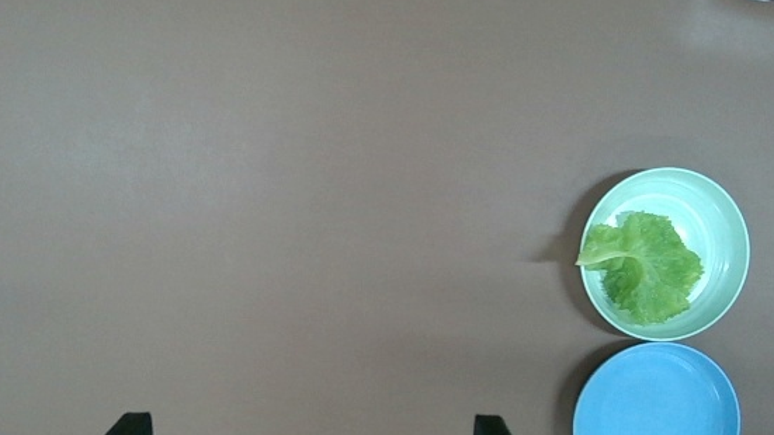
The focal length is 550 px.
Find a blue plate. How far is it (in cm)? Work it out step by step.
Pixel: (656, 416)
Edges: (573, 425), (739, 425)
Size in pixels = 739 - 573 = 166 px
Real size: about 19.9 cm
Depth = focal length * real size / size in pixels = 550 * 19.9 / 166 = 65.9 cm
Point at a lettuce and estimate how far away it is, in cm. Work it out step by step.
Pixel: (649, 268)
Edges: (607, 224), (686, 309)
Size in pixels = sqrt((686 - 607)^2 + (309 - 224)^2) = 116 px
Real size: about 13.5 cm
Depth = focal length * real size / size in pixels = 550 * 13.5 / 116 = 64.0 cm
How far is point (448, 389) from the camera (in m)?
0.64
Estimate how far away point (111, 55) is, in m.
0.60
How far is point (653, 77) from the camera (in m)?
0.63
